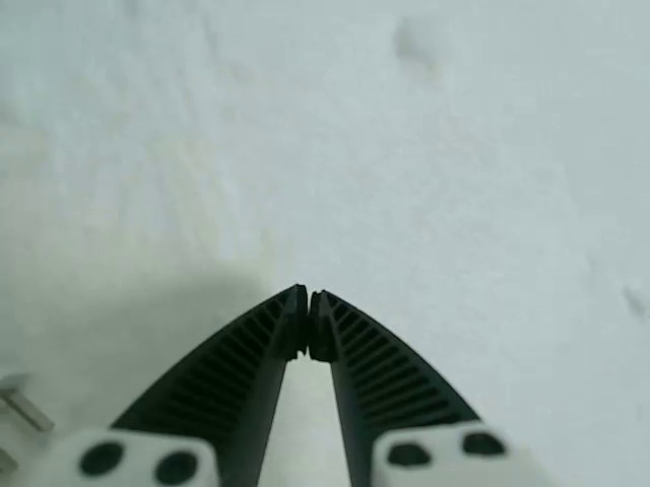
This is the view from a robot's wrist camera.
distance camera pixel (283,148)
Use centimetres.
15.0cm.
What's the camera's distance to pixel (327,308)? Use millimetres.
Somewhere near 120mm.
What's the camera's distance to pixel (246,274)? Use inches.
It's roughly 5.8in from the lens.
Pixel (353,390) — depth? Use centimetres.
Looks like 9.4cm.
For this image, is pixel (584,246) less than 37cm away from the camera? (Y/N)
Y
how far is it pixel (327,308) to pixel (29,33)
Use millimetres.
Estimated: 120mm.
